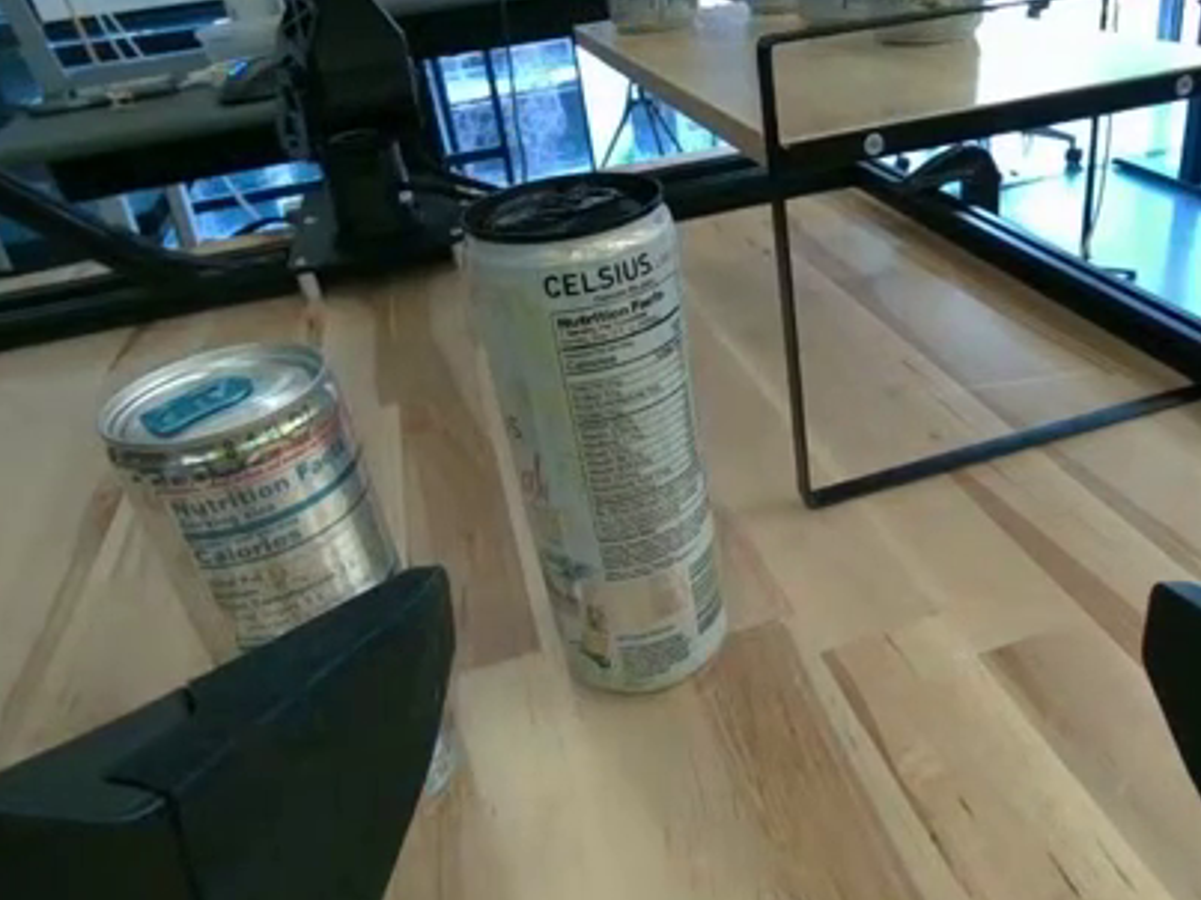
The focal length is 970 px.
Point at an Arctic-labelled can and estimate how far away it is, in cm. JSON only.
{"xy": [570, 251], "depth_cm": 23.8}
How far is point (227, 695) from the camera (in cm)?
7.1
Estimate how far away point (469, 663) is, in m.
0.338
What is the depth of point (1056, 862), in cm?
24.9
